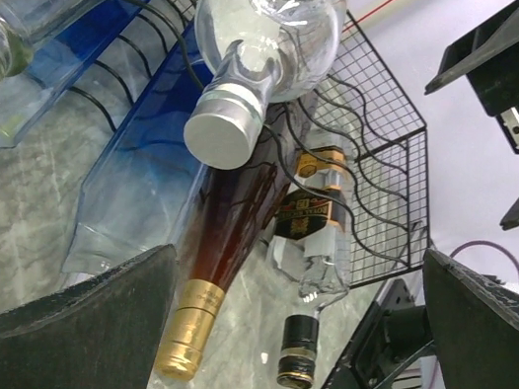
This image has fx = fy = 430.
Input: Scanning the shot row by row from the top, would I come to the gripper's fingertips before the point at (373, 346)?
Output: Yes.
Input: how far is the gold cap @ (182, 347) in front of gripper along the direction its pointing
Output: 2.1 cm.
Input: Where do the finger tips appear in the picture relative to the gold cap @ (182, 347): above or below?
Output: Above.
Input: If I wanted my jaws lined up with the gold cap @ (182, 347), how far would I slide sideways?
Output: Left by 8.0 cm.
